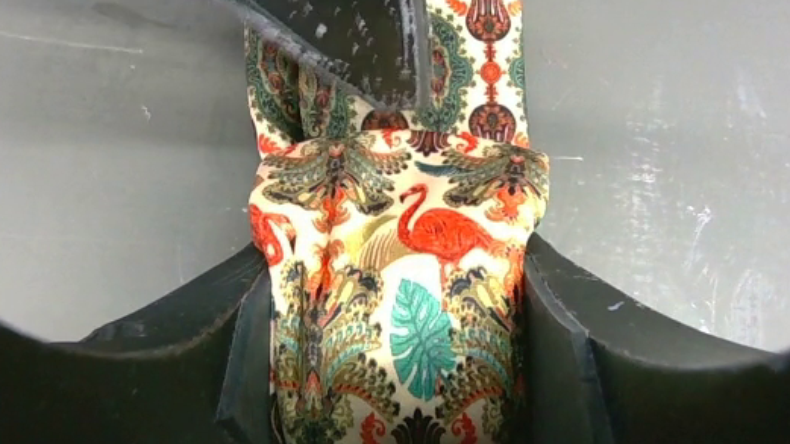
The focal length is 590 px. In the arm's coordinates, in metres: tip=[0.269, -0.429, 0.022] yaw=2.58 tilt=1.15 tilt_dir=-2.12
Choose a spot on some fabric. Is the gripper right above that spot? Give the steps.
Fabric: at (395, 218)
Going straight down, the gripper lands at: (401, 221)
Error right in the picture ≈ 0.002 m
Error up in the picture ≈ -0.006 m
Picture right, in the arm's axes = (cos(yaw), sin(yaw)) = (cos(2.58), sin(2.58)) = (-0.846, 0.533)
Picture up, in the arm's axes = (-sin(yaw), cos(yaw)) = (-0.533, -0.846)
Move = error right × picture right + error up × picture up = 0.002 × (-0.846, 0.533) + (-0.006) × (-0.533, -0.846) = (0.002, 0.006) m
Target = tip + move = (0.269, -0.429) + (0.002, 0.006) = (0.271, -0.423) m
Length of the move = √(0.002² + 0.006²) = 0.006 m
Lined up (within 0.02 m)? 0.006 < 0.02, so yes
